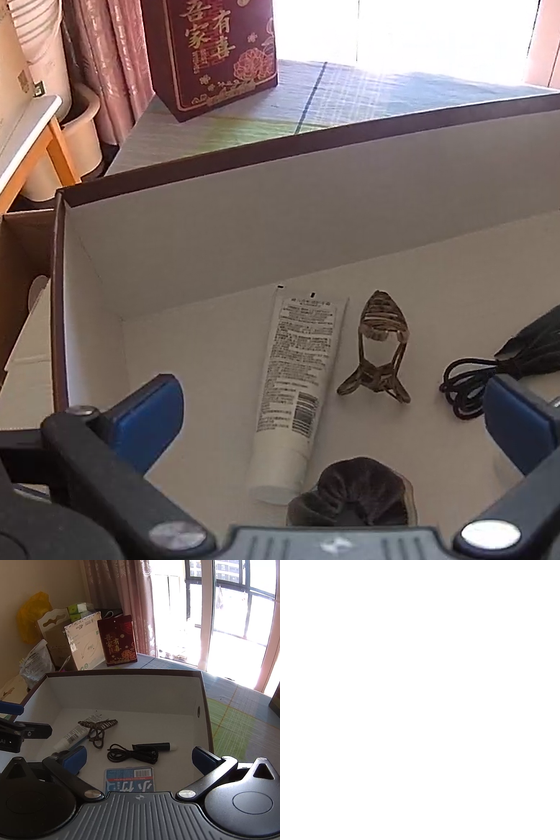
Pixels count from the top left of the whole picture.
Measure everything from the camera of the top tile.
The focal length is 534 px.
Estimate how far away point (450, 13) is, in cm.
147.1
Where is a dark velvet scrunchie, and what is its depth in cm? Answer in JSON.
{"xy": [352, 495], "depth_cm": 23.0}
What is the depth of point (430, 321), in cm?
33.2
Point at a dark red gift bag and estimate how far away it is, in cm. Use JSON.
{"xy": [212, 17], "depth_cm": 39.4}
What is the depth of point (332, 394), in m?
0.30
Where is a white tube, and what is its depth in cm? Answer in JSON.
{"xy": [299, 385], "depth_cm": 28.3}
